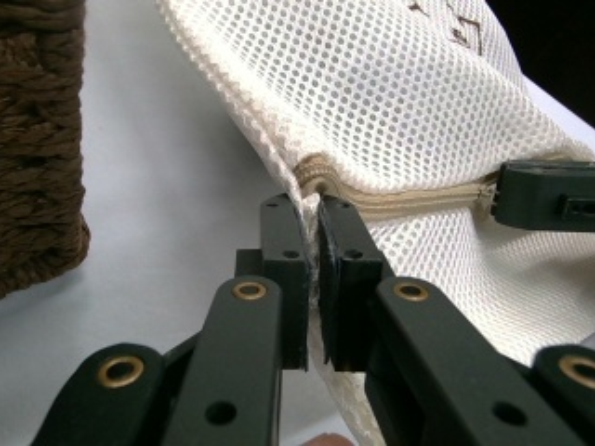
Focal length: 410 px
Q1. quick q: the tan zipper seen at 417,197 under 20 centimetres from the cam? True or false?
A1. true

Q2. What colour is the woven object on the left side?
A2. Dark brown

Q3. Under 8 centimetres from the camera, the surface at 175,266? True or false?
A3. false

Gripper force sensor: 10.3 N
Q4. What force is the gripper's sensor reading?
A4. The gripper force sensor reads 10.3 N.

Q5. Work out how far the surface at 346,275 is from the camera's viewpoint.
A5. 7.8 centimetres

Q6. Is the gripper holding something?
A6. Yes, its jaws are closed on the edge of a bag-like item.

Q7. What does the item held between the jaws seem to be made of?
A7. Mesh fabric

